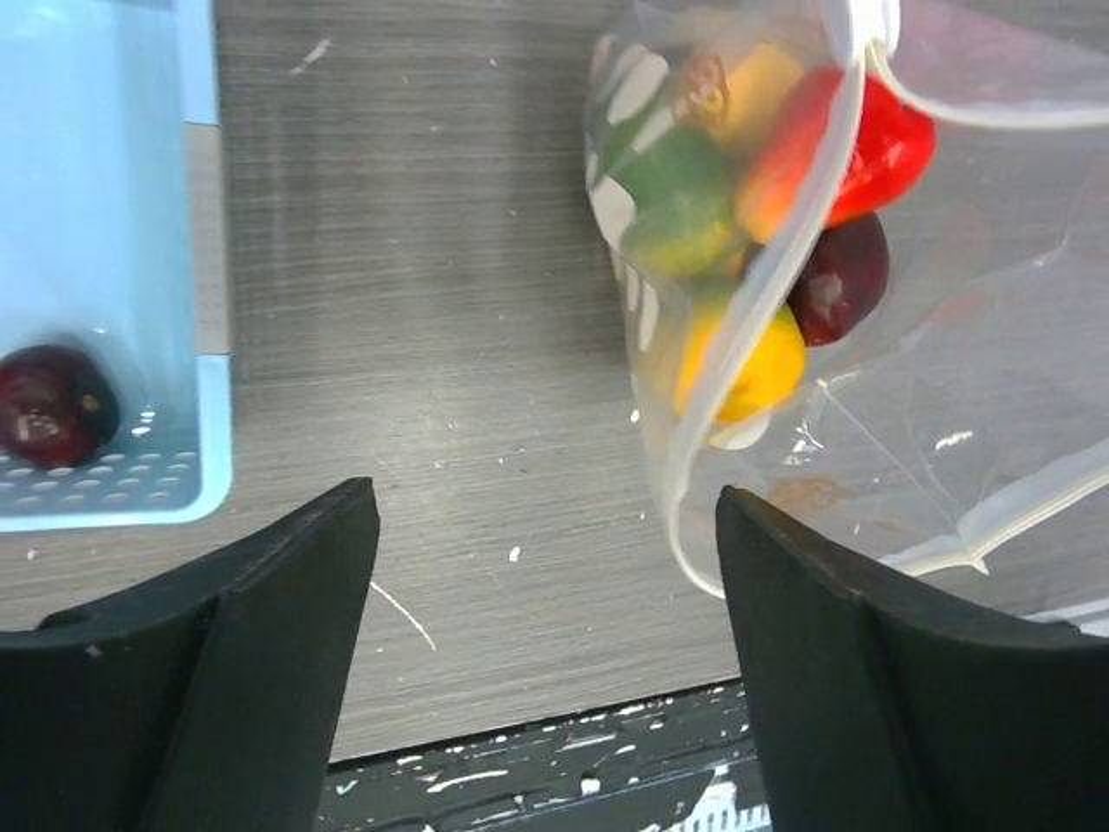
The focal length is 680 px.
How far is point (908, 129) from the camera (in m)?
0.262
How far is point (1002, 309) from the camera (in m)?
0.444
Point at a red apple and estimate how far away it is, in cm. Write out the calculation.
Location: (59, 408)
Edges: (60, 347), (60, 465)
Span in the image = 465 - 347 = 118 px
Physical span ~ 4.9 cm
Depth = focal length * physical span / span in the image = 680 * 4.9 / 118 = 28.2 cm
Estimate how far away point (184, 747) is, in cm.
7.2
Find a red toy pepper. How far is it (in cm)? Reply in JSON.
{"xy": [894, 143], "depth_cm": 26.2}
